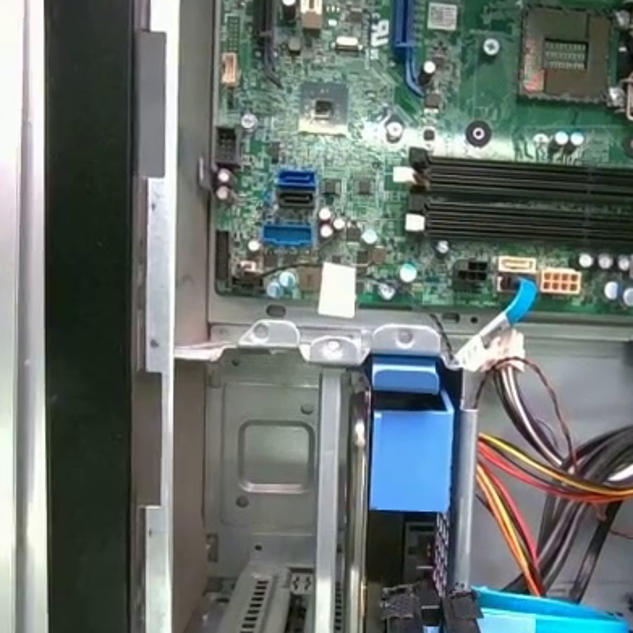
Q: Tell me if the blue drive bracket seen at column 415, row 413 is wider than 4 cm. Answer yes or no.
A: No.
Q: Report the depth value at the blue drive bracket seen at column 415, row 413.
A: Maybe 16.5 cm.
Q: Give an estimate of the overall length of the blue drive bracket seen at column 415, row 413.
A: It's 4.1 cm long.
